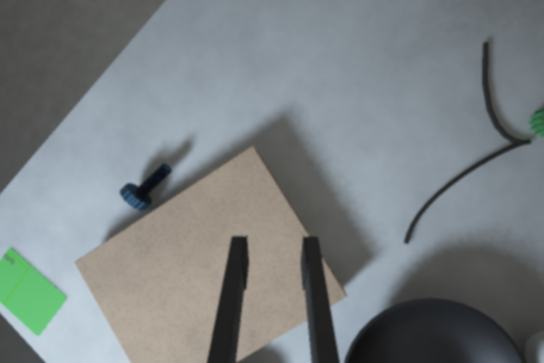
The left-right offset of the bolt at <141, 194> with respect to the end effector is 5.1 in to the left.
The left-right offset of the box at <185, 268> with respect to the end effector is 3.3 in to the left.
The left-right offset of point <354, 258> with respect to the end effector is 2.9 in to the right.
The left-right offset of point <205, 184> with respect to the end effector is 2.5 in to the left.
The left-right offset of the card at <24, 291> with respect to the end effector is 10.7 in to the left.
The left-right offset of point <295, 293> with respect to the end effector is 0.6 in to the right.
